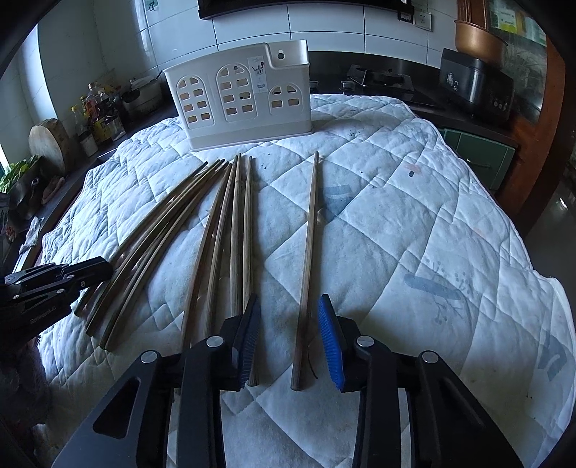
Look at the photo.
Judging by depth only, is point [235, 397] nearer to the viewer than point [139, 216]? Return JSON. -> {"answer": true}
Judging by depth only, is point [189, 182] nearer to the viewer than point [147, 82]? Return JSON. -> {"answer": true}
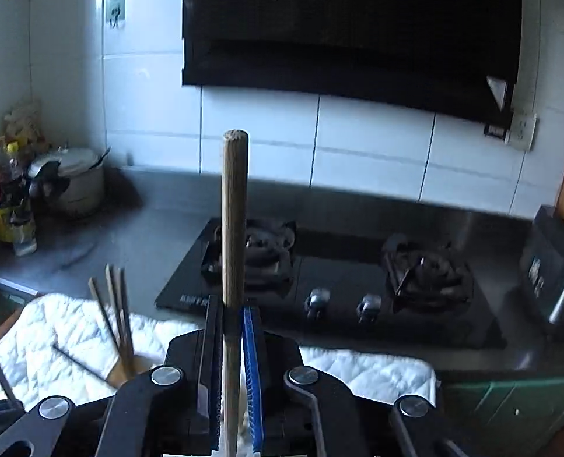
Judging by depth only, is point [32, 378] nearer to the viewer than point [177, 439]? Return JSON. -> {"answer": false}
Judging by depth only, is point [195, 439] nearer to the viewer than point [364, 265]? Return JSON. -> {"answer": true}
